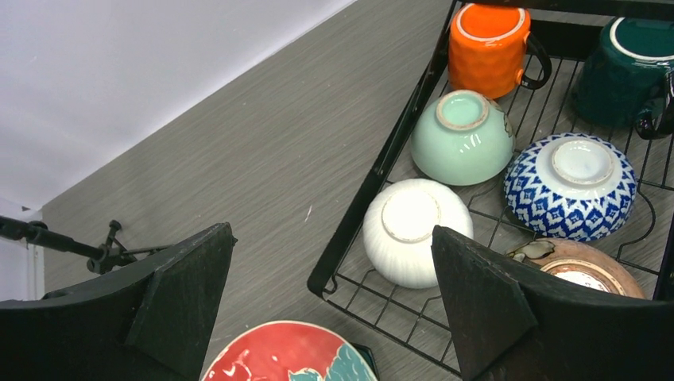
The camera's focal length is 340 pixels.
If the robot turned its wrist camera as little as possible so that the brown bowl seen at (x=569, y=259) ended up dead centre, would it turn right or left?
Answer:
right
If a printed copy of the photo were rotated by 180 degrees twice, where would the brown bowl seen at (x=569, y=259) be, left or right?
Answer:
right
If someone blew on the dark teal mug seen at (x=623, y=87) from the side facing away from the middle of the photo, which way would it drift in the image, left or right?
Answer:
left
Which direction, left or right as seen in the image, should the orange mug seen at (x=492, y=40) be nudged to get it farther from the dark teal mug seen at (x=623, y=87)?
Answer:
left
